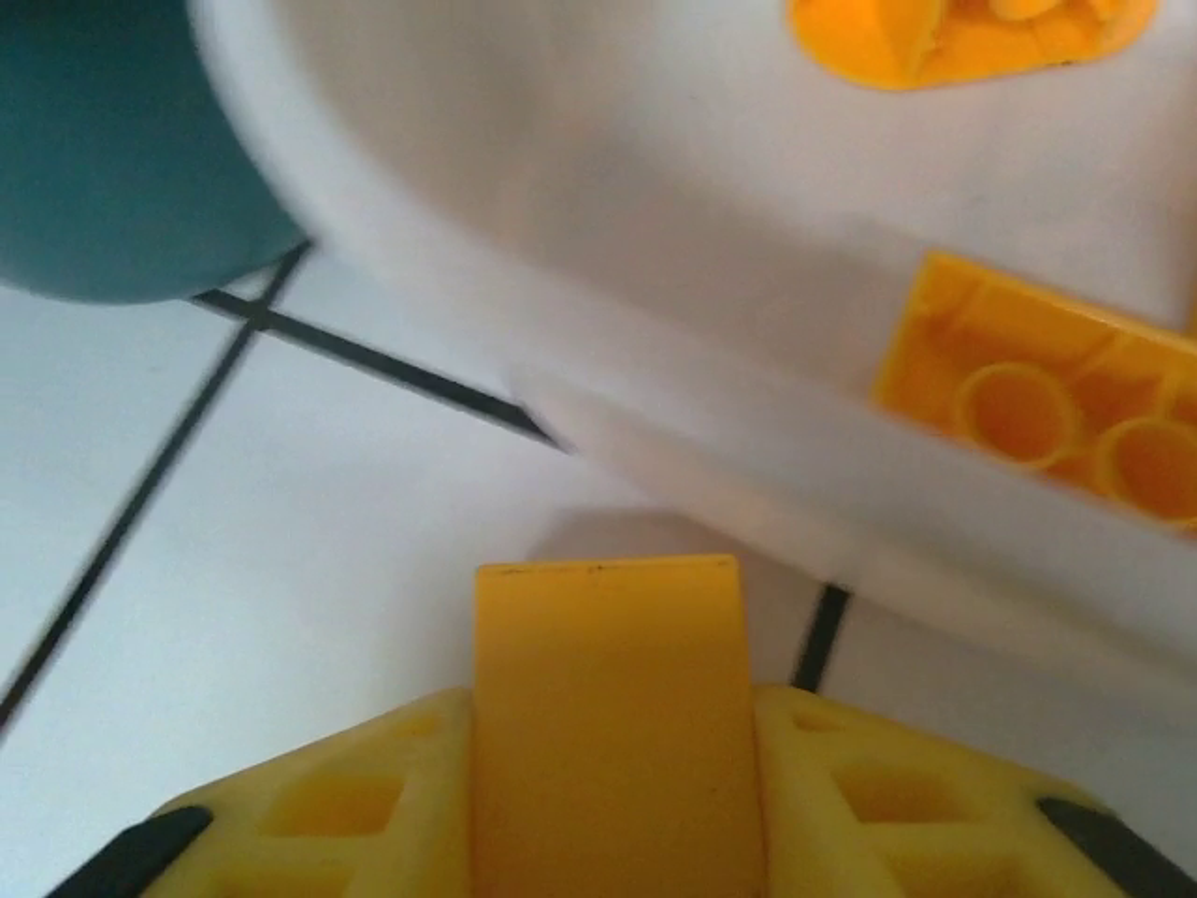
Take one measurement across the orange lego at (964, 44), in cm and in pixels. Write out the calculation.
True size: about 5.2 cm
Edge pixels: (805, 44), (1124, 44)
Apparent size = 1124 - 805 = 319 px
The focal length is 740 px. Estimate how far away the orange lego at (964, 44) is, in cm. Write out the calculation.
Depth = focal length * true size / apparent size = 740 * 5.2 / 319 = 12.1 cm
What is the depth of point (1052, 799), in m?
0.062
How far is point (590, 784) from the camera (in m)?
0.080
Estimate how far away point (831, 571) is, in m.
0.097
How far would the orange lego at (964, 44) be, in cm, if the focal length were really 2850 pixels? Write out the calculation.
Depth = focal length * true size / apparent size = 2850 * 5.2 / 319 = 46.5 cm
